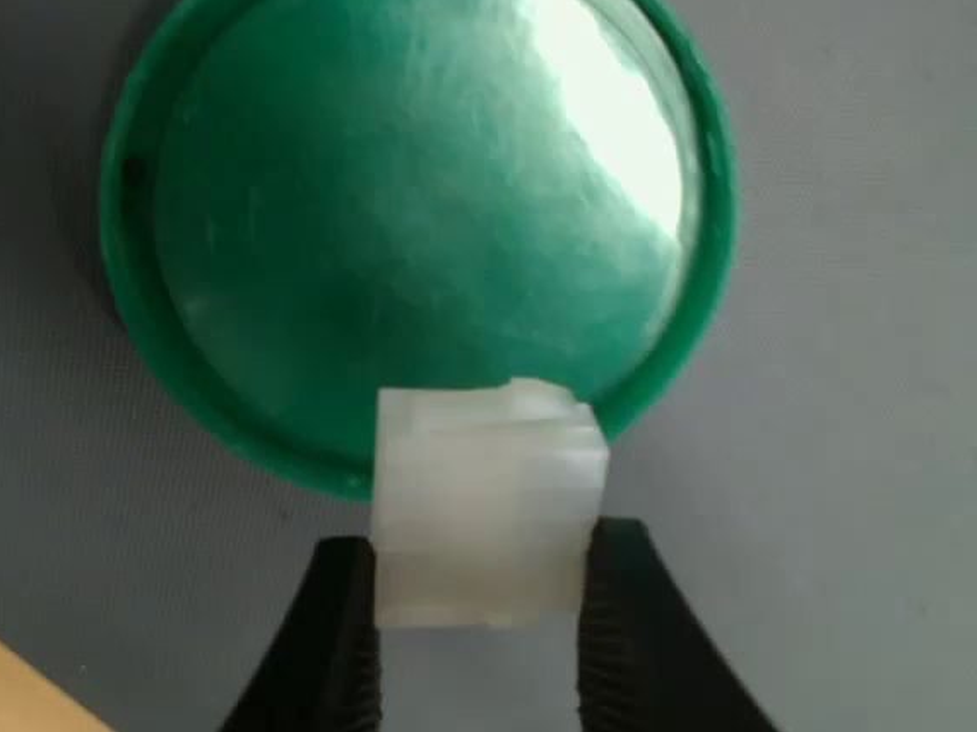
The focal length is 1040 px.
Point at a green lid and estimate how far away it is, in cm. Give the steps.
Pixel: (420, 147)
Endpoints: (106, 264), (720, 112)
Apparent size = √((720 - 106)² + (264 - 112)²) = 633 px
Actual size ≈ 8.6 cm
Depth = focal length · actual size / apparent size = 1040 · 8.6 / 633 = 14.1 cm
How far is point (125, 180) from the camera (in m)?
0.140
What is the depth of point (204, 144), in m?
0.140
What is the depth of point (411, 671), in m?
0.188
